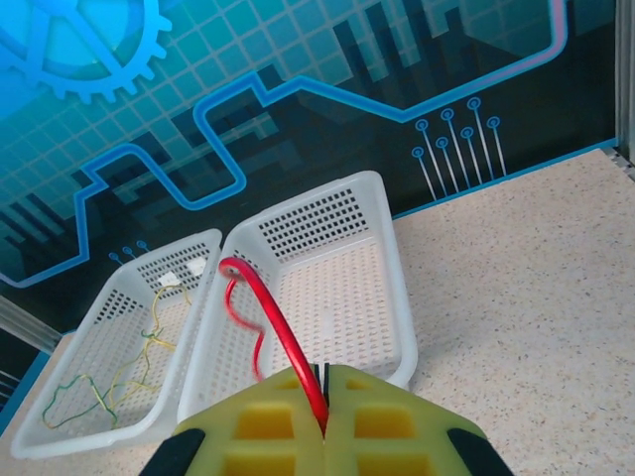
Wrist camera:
How far does the camera sit from point (480, 28)?
a. 47 centimetres
b. 79 centimetres
a
Quick one: how much further out is point (213, 247) than point (365, 291)?
a. 8 centimetres
b. 4 centimetres
a
depth of point (166, 368)
a. 63 centimetres
b. 102 centimetres
c. 39 centimetres
a
i need the depth for point (102, 73)
a. 203 centimetres
b. 103 centimetres
c. 401 centimetres
d. 52 centimetres
d
Estimate how far from the lens point (542, 34) is.
a. 24 centimetres
b. 47 centimetres
b
Tell me the distance between point (102, 73) and point (480, 28).
a. 76 centimetres
b. 49 centimetres
b
